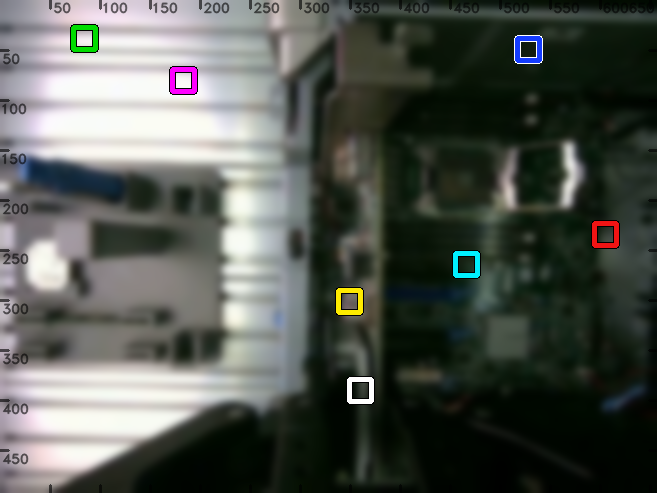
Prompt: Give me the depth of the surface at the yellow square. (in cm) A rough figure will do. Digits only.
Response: 15

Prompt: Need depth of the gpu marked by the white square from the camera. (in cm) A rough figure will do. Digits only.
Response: 12

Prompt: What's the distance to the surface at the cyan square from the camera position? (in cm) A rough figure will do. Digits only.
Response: 41

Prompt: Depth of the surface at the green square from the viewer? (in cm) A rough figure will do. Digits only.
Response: 42

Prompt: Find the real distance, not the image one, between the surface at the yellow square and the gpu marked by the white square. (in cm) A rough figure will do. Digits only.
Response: 4

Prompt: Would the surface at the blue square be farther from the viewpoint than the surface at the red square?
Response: No.

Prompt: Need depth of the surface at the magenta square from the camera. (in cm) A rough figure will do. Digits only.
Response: 42

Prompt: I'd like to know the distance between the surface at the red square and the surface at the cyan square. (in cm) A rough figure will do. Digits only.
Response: 16

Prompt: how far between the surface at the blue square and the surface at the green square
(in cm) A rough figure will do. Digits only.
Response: 44

